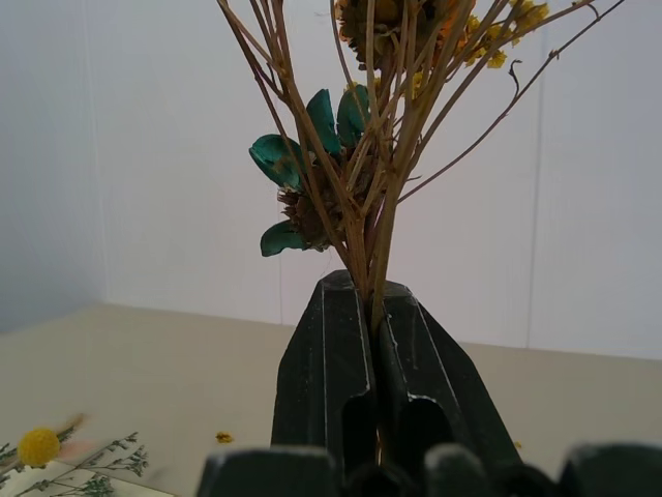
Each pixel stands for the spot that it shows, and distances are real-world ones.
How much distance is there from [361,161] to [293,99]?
0.81 inches

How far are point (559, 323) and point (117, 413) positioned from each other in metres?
0.559

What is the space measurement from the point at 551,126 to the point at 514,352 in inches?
12.36

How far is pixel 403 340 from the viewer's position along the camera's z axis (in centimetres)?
6.7

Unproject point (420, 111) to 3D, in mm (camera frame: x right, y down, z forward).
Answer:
(19, -27, 80)

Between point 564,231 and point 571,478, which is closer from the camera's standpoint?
point 571,478

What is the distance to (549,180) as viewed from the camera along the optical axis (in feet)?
1.733

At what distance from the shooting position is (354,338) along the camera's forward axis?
67 mm

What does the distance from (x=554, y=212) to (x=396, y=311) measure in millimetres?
545

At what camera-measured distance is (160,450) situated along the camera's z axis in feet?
1.239

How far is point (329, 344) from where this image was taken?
0.065 meters

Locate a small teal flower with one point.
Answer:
(300,155)

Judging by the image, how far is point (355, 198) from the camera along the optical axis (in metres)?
0.081

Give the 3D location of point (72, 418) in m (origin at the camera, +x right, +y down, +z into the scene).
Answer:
(-0.269, 0.182, 0.429)

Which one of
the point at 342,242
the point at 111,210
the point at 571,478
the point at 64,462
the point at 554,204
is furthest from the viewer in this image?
the point at 111,210

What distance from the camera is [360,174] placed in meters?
0.082

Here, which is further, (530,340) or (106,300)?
(106,300)

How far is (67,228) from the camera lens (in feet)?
2.739
